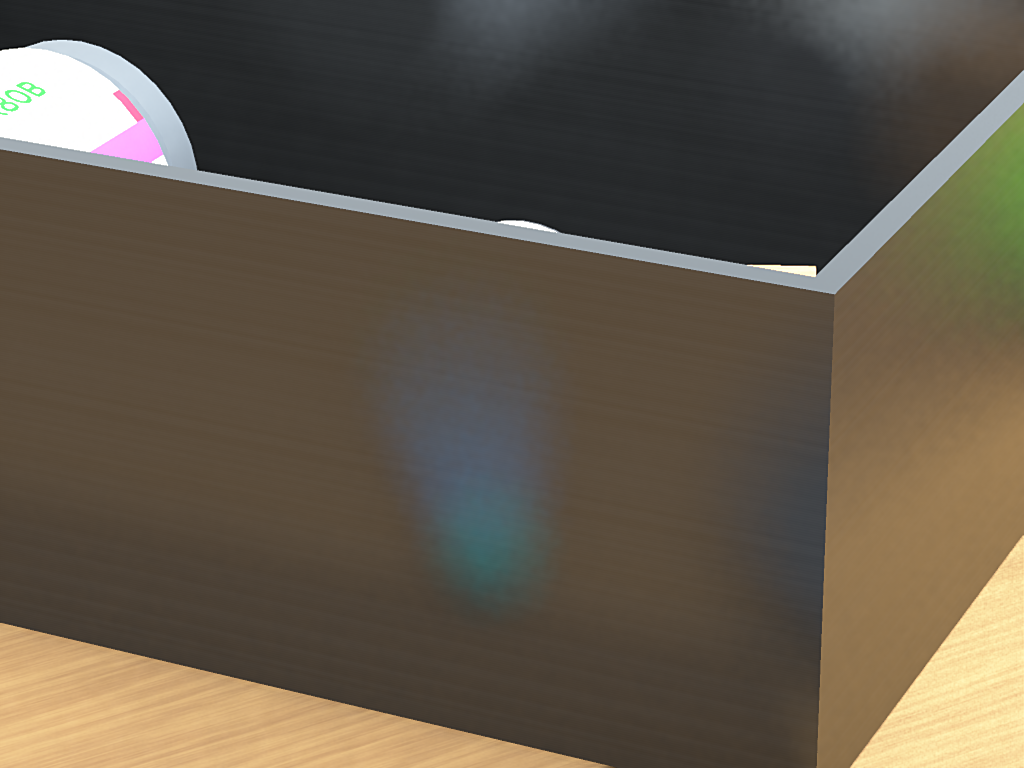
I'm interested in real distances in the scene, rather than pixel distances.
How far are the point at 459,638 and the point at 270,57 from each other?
31.5cm

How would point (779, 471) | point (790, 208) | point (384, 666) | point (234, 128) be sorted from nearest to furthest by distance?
1. point (779, 471)
2. point (384, 666)
3. point (790, 208)
4. point (234, 128)

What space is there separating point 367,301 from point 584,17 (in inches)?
10.31

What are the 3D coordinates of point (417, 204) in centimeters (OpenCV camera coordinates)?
(-2.8, -5.3, 104.1)

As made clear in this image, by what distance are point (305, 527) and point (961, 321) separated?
15.3 centimetres

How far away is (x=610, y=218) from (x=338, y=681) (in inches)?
10.13

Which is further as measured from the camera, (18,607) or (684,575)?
(18,607)

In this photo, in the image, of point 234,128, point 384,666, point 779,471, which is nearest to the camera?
point 779,471

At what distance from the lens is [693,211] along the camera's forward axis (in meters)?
1.00

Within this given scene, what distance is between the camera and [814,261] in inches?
39.02

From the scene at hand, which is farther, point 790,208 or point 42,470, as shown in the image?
point 790,208

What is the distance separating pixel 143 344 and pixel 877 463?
16.4 centimetres

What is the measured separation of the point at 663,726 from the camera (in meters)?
0.76

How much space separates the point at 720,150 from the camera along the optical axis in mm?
991

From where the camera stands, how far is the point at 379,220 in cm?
74.2

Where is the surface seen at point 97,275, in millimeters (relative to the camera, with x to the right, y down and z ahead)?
(-91, -24, 779)

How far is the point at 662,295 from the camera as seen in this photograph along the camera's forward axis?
28.32 inches

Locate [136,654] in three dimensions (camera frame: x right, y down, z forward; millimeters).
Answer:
(-87, 62, 816)

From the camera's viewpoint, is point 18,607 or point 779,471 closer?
point 779,471

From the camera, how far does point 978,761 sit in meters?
0.77

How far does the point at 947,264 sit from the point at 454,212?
29.0 centimetres

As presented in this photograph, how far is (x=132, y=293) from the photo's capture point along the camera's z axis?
0.78 m

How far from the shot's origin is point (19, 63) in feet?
3.10
